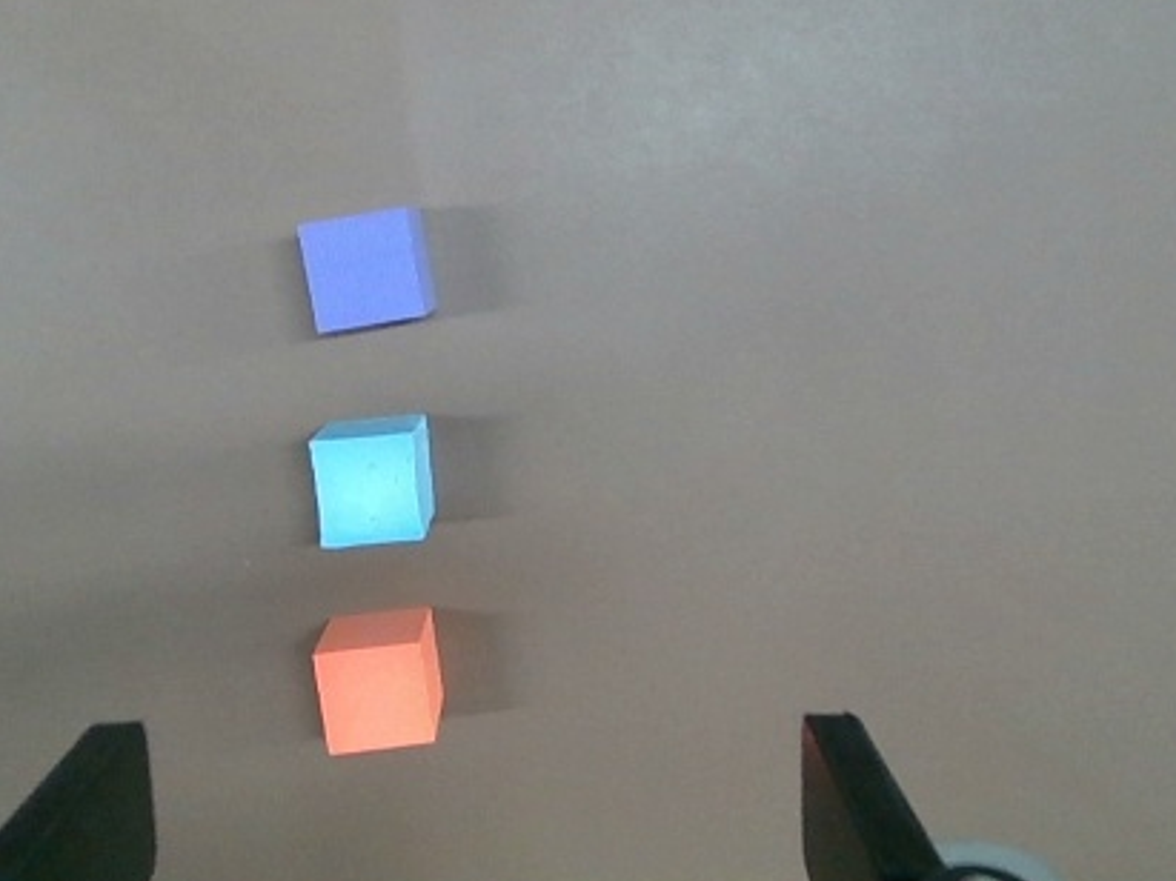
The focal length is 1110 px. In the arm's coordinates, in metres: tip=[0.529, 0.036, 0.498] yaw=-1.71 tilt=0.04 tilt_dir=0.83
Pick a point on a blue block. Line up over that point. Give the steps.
Blue block: at (376, 487)
Going straight down, the gripper lands at: (552, 354)
Gap right in the image ≈ -0.095 m
Gap up in the image ≈ -0.065 m
Image right, in the arm's axes = (cos(yaw), sin(yaw)) = (cos(-1.71), sin(-1.71)) = (-0.139, -0.990)
Image up, in the arm's axes = (-sin(yaw), cos(yaw)) = (0.990, -0.139)
Move = gap right · image right + gap up · image up = -0.095 · (-0.139, -0.990) + (-0.065) · (0.990, -0.139) = (-0.051, 0.103) m
New position = tip + move = (0.529, 0.036) + (-0.051, 0.103) = (0.478, 0.139) m
Length of the move = √((-0.051)² + 0.103²) = 0.115 m
Lined up before the move (within 0.02 m)? 0.115 ≥ 0.02, so no
